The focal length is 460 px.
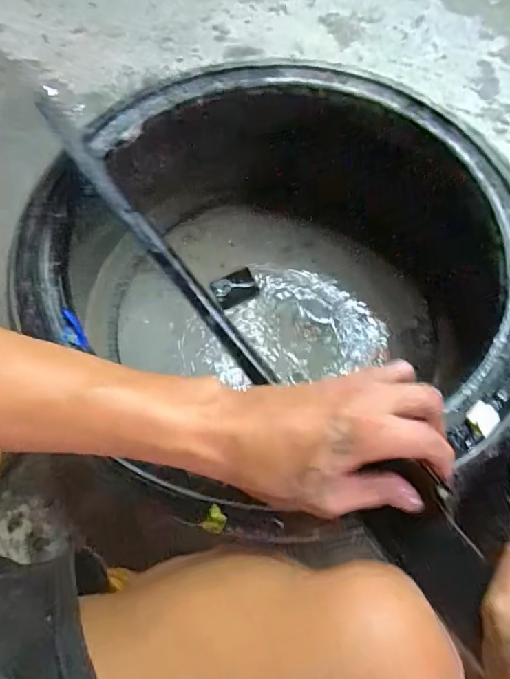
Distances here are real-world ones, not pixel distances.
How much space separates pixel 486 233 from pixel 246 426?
2.050ft

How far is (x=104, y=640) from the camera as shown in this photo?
0.884 feet

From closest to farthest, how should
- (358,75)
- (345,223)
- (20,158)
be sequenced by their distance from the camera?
(358,75), (345,223), (20,158)

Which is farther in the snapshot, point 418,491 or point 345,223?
point 345,223

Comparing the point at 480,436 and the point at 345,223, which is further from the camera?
the point at 345,223

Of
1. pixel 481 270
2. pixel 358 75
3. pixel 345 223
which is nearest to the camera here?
pixel 358 75

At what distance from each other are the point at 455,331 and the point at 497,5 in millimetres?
975

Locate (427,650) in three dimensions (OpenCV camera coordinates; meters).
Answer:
(0.083, 0.148, 0.227)

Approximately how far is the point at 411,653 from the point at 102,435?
0.18 meters

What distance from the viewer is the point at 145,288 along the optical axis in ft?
2.49

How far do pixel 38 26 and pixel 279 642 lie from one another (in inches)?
53.84

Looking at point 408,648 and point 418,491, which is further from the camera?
point 418,491

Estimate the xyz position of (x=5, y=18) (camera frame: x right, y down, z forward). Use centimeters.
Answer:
(-61.7, -79.5, 110.1)

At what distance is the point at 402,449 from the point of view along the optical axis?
0.26 metres

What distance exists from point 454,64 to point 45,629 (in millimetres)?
1269

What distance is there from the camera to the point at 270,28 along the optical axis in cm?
106.5

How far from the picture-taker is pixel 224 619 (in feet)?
0.80

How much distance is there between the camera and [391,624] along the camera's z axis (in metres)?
0.23

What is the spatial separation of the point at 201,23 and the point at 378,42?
43.9 cm

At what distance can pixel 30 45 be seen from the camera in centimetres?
103.7

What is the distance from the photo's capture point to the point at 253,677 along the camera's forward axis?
0.22m

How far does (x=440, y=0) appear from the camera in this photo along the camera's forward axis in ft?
3.79

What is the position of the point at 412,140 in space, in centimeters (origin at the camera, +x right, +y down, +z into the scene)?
(24.3, -30.7, 68.1)
